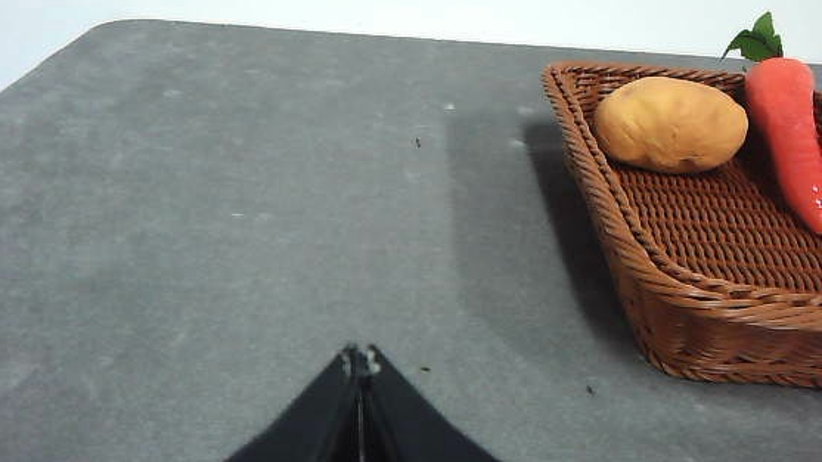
* **the rounded orange-yellow fruit at column 670, row 124 z-depth:** 42.6cm.
* **the rounded orange-yellow fruit at column 670, row 124 physical width:** 6.0cm.
* **lens-to-brown woven wicker basket at column 704, row 306 distance:** 25.4cm.
* **point-to-point distance the brown woven wicker basket at column 704, row 306–the rounded orange-yellow fruit at column 670, row 124:** 20.8cm.
